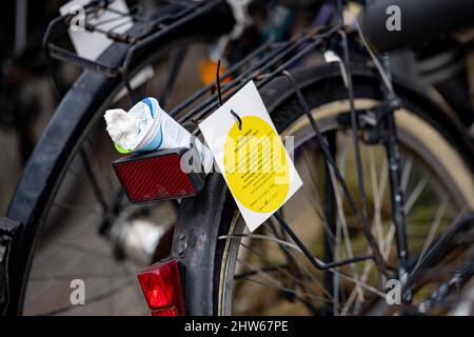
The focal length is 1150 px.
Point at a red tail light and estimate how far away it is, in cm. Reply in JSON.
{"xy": [157, 176], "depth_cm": 130.9}
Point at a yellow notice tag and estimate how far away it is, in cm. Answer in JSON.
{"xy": [251, 156], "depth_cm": 136.1}
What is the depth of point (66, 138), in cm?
159.9
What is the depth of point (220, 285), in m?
1.373
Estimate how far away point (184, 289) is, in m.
1.360
